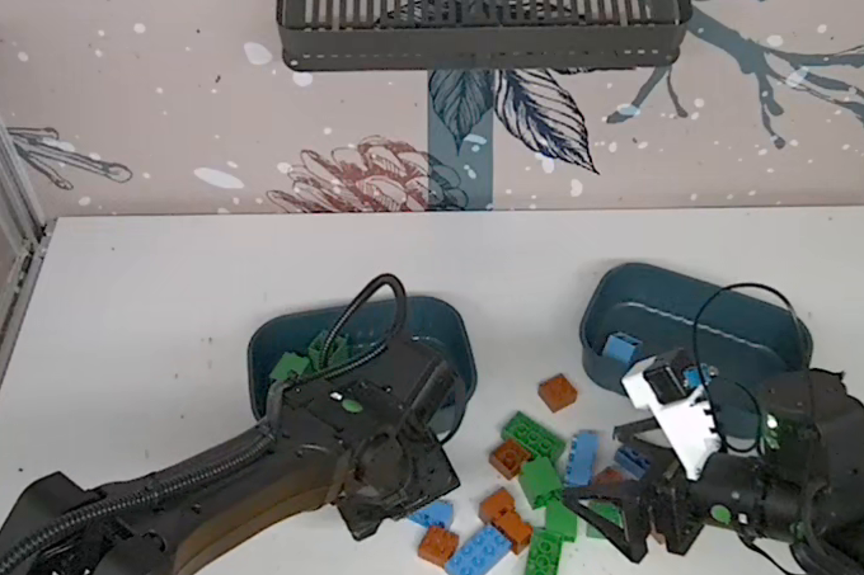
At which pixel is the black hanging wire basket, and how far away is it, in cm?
(417, 1), 110.0 cm
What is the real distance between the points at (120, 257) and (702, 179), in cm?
79.2
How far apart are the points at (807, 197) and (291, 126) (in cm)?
71.1
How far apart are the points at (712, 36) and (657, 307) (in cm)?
33.2
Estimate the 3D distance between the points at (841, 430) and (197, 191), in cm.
90.2
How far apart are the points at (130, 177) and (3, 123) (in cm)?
16.7
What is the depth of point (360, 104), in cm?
117.0
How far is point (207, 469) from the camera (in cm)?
55.5
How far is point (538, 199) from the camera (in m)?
1.276
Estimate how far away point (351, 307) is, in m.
0.839
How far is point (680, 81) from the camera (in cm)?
115.1
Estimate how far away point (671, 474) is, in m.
0.694
